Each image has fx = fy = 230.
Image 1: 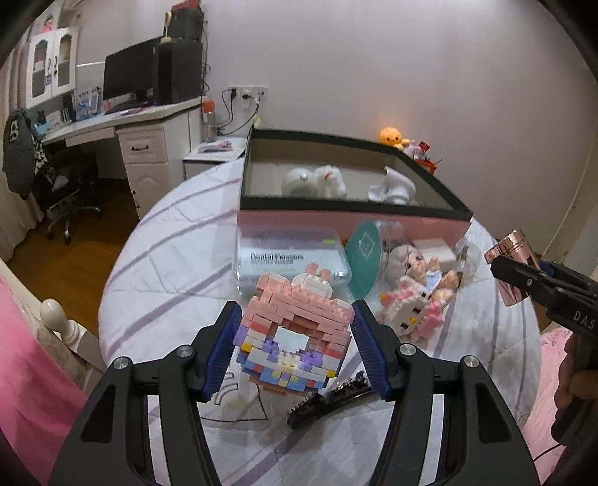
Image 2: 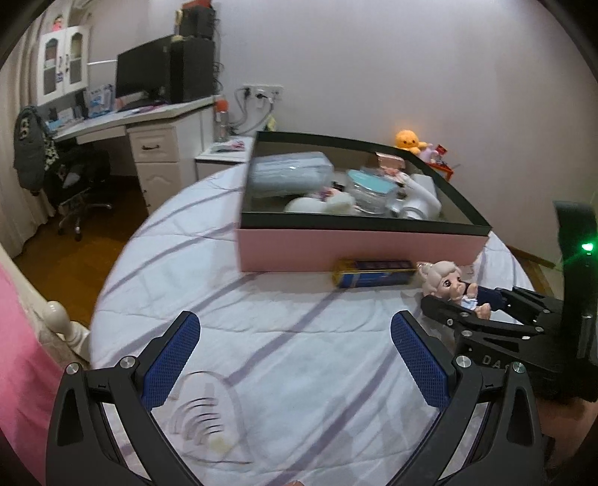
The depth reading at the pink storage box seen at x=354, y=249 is 19.1 centimetres.
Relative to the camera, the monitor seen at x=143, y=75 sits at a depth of 91.2 centimetres.
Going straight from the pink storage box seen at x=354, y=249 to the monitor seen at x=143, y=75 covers 165.0 centimetres.
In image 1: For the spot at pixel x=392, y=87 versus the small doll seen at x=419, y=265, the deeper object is the spot at pixel x=392, y=87.
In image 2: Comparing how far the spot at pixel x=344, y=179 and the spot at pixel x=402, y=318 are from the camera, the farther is the spot at pixel x=344, y=179.
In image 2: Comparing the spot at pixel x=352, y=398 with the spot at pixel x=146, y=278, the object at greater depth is the spot at pixel x=146, y=278.
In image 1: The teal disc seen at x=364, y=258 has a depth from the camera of 17.1 centimetres.
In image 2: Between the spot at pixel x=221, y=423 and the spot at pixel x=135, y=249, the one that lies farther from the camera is the spot at pixel x=135, y=249.
